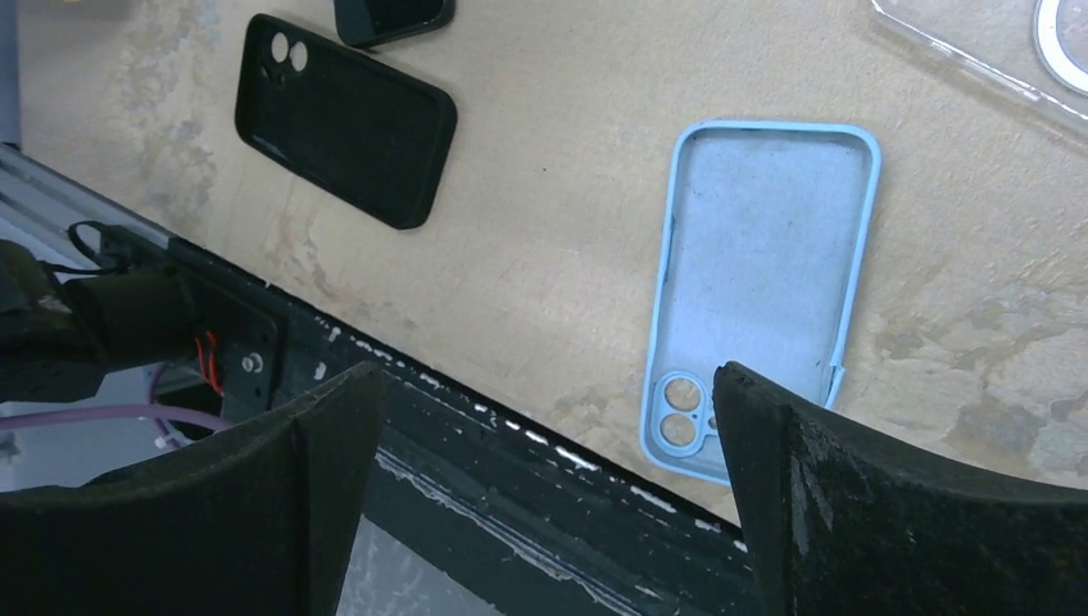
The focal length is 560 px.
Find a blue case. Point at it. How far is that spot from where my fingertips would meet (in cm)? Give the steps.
Where the fingertips would meet: at (548, 374), depth ≈ 15.0 cm
Blue case: at (773, 182), depth ≈ 22.1 cm
Forward = object depth - fingertip depth = 22.1 - 15.0 = 7.1 cm
Right of the fingertips ≈ 8.9 cm
Down from the fingertips ≈ -6.9 cm
Straight-line distance = √(forward² + right² + down²) = √(7.1² + 8.9² + (-6.9)²) = 13.3 cm
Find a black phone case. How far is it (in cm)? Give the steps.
Location: (341, 118)
Edges: (311, 181), (366, 56)
Size in pixels = √((366 - 311)² + (181 - 56)²) = 137 px
Actual size ≈ 7.8 cm
Distance from the camera = focal length × actual size / size in pixels = 560 × 7.8 / 137 = 31.9 cm
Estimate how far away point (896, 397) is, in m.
0.216
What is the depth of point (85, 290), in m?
0.331
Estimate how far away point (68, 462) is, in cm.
51.9
